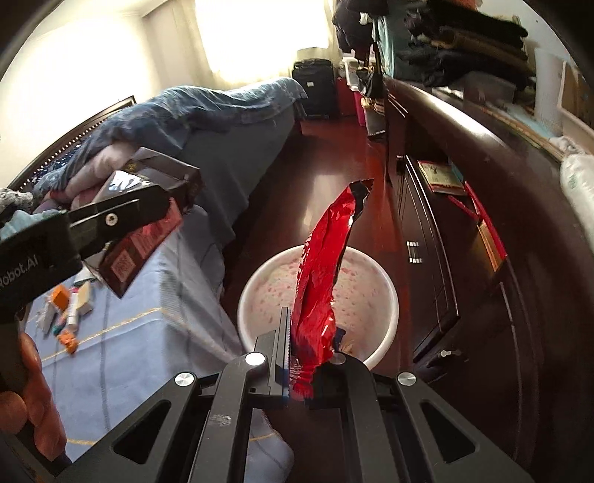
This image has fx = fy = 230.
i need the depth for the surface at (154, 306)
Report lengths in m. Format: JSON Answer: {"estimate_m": 0.240}
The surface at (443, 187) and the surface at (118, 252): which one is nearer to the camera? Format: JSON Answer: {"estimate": "surface at (118, 252)"}
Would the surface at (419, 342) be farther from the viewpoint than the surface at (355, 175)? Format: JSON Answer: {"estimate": false}
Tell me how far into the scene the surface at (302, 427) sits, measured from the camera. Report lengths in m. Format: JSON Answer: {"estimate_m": 0.510}
